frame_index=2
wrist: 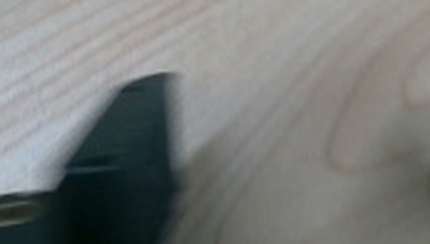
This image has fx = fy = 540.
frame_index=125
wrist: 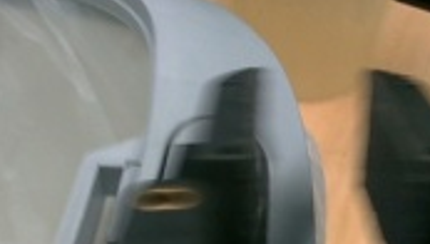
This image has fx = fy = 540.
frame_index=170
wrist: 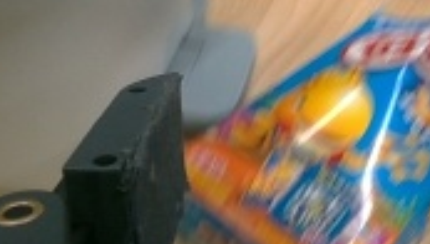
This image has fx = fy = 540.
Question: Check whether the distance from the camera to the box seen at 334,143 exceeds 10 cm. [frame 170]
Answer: Yes.

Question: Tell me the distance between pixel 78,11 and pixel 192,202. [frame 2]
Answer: Approximately 5 cm.

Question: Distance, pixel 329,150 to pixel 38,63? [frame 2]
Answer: Approximately 7 cm.

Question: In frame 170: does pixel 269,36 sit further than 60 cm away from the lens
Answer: No.

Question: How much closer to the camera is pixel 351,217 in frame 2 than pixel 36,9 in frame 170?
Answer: 7 cm.

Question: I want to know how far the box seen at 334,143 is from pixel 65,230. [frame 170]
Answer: Approximately 15 cm.

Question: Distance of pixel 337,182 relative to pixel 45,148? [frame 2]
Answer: Approximately 6 cm.

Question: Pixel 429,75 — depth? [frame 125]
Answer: Approximately 52 cm.

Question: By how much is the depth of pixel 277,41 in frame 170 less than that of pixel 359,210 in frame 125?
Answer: 6 cm.

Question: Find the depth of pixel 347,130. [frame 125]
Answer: Approximately 47 cm.

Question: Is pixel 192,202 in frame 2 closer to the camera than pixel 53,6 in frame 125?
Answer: Yes.

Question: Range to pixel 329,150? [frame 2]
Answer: Approximately 11 cm.

